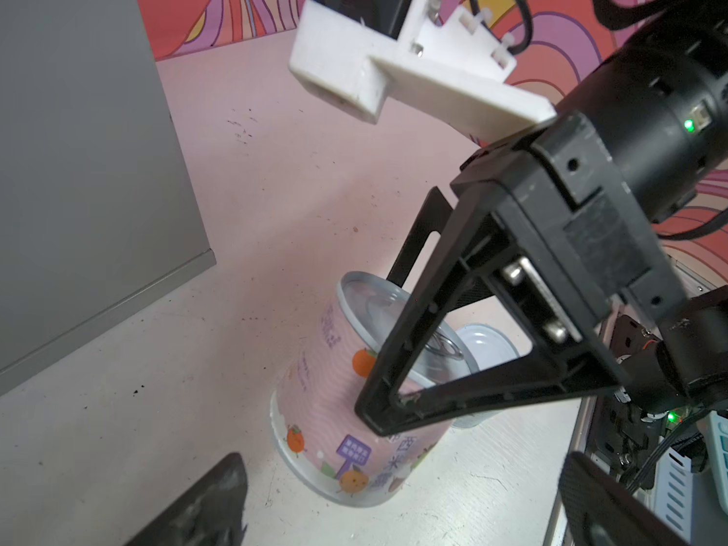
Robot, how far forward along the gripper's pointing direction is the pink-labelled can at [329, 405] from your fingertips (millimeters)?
~28 millimeters
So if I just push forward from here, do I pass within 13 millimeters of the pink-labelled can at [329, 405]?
no
